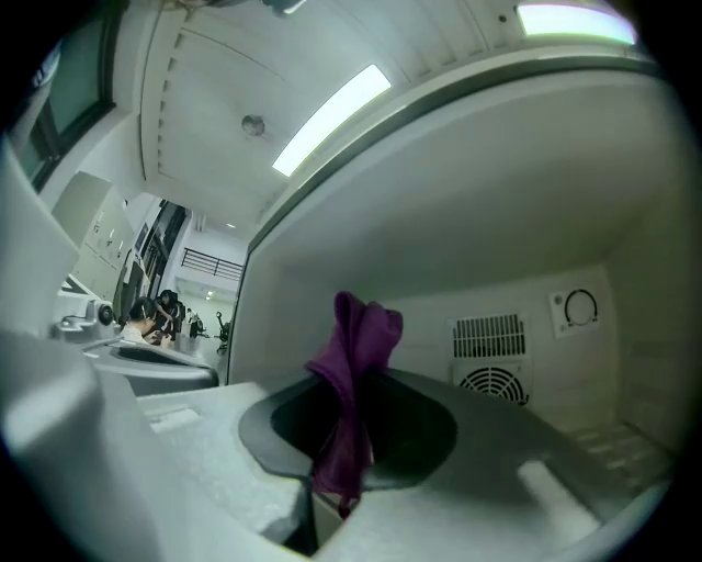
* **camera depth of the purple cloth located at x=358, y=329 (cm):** 9.8
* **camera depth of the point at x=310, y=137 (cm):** 101.8
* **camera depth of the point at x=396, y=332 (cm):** 10.2
